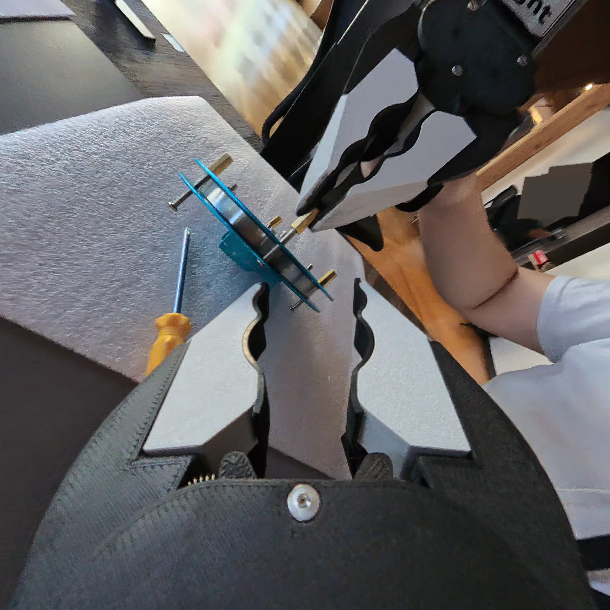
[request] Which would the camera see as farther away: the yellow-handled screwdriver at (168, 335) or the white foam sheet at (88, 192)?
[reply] It's the white foam sheet.
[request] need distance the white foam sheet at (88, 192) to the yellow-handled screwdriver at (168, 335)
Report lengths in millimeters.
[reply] It's about 103 mm.
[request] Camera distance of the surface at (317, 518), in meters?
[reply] Approximately 0.048 m.
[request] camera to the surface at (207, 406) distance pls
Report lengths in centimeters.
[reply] I'd estimate 7.2 cm.
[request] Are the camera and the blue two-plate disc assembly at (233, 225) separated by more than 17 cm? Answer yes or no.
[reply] No.
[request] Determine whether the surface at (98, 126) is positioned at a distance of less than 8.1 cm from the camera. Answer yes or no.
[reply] No.
